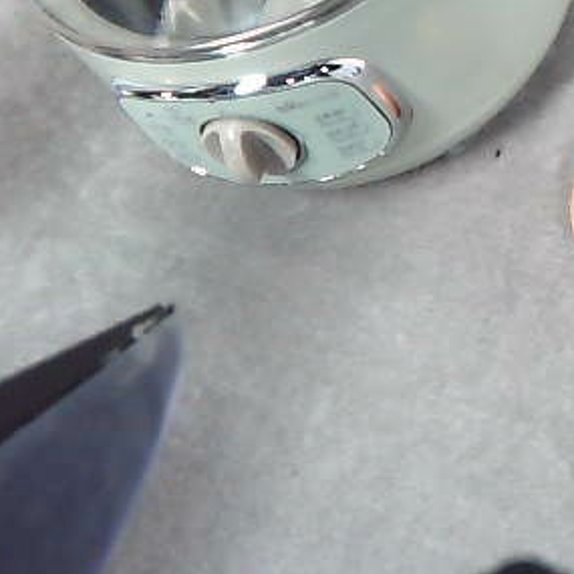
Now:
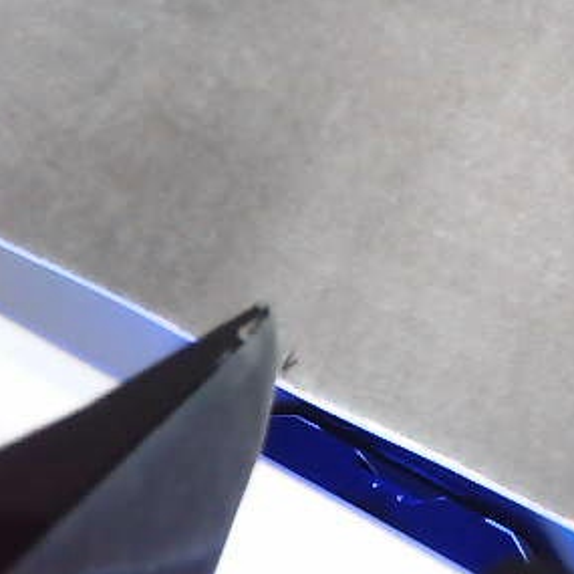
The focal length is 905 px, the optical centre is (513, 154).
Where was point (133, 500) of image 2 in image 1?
on the gripper
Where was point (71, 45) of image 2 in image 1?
hidden
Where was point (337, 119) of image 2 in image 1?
[320, 421]
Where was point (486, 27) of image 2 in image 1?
[460, 300]
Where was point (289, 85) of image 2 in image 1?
[271, 388]
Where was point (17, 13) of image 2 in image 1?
[17, 340]
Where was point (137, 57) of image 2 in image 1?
hidden
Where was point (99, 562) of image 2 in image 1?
on the gripper
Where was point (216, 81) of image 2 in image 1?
[202, 391]
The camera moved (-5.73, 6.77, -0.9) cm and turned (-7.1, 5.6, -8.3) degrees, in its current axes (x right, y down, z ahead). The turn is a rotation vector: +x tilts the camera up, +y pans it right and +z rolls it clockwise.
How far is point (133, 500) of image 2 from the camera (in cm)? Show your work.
Same point in image 1: it moves with the camera, so can't triangulate
Estimated depth: about 8.8 cm
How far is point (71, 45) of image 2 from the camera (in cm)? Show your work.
Same point in image 1: hidden, so can't triangulate
Estimated depth: about 44.0 cm
